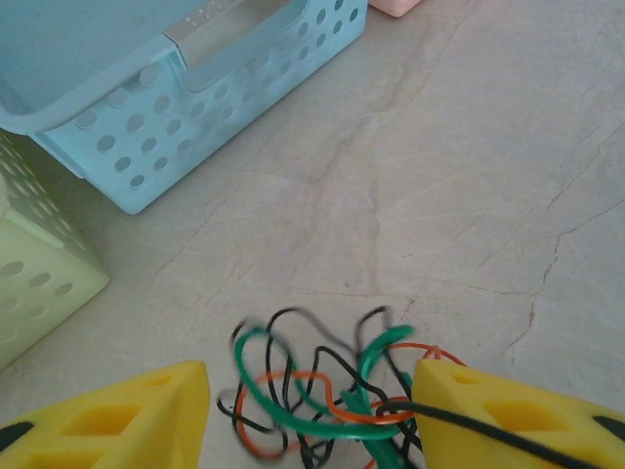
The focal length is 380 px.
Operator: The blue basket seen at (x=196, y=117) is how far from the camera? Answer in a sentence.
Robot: Its depth is about 188 millimeters.
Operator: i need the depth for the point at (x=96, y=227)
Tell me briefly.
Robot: 208 millimeters.
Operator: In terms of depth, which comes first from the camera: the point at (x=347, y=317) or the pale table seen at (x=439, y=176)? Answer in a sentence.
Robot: The point at (x=347, y=317) is closest.
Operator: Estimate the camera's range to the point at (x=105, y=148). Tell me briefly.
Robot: 160 millimeters.
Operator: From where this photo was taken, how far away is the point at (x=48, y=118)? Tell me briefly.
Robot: 129 millimeters or so.
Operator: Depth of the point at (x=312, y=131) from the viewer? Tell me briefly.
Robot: Around 225 millimeters.
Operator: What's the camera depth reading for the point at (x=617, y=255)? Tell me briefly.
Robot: 183 millimeters.
